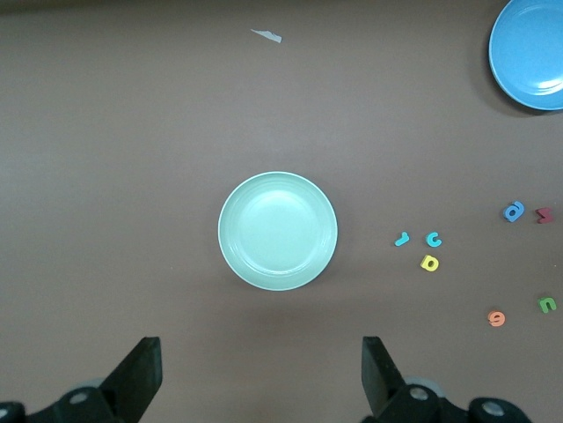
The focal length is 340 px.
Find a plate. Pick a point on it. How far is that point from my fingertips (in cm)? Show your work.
Where the fingertips would meet: at (262, 344), depth ≈ 16.4 cm
Plate: at (278, 229), depth ≈ 58.2 cm
Ahead = object depth - fingertip depth = 58.2 - 16.4 = 41.8 cm
Right of the fingertips ≈ 0.1 cm
Down from the fingertips ≈ -3.8 cm
Distance = √(ahead² + right² + down²) = √(41.8² + 0.1² + (-3.8)²) = 42.0 cm
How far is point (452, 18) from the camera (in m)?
0.556
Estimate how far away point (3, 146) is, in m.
0.594
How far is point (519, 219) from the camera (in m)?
0.573
